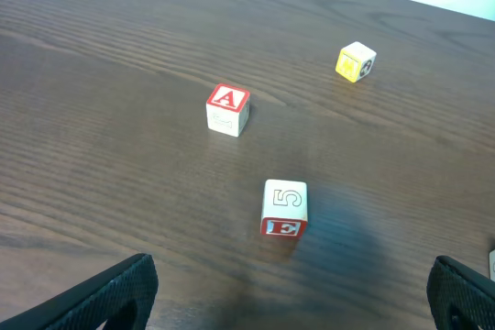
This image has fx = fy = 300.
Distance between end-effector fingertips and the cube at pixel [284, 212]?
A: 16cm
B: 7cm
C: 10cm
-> C: 10cm
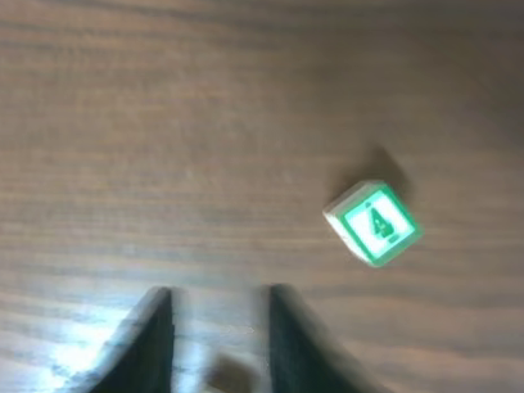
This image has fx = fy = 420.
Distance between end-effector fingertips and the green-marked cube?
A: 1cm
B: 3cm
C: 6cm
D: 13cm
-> D: 13cm
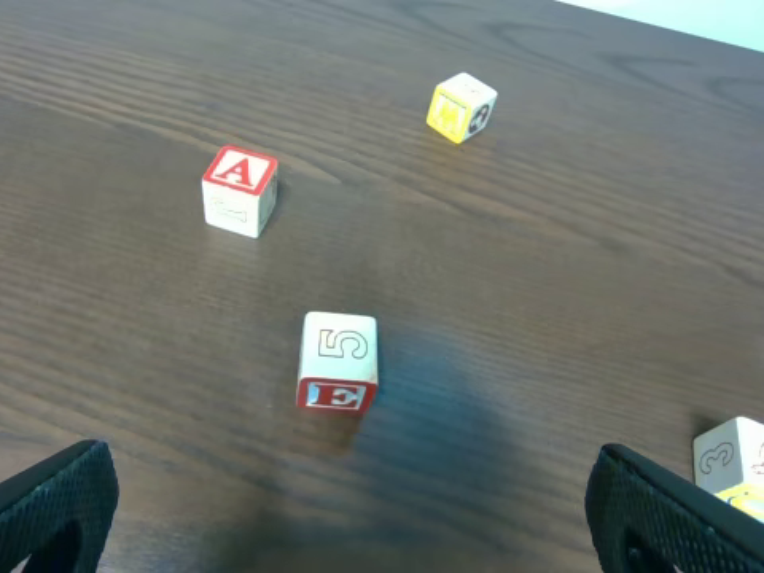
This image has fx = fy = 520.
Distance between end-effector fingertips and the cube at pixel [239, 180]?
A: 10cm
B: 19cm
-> B: 19cm
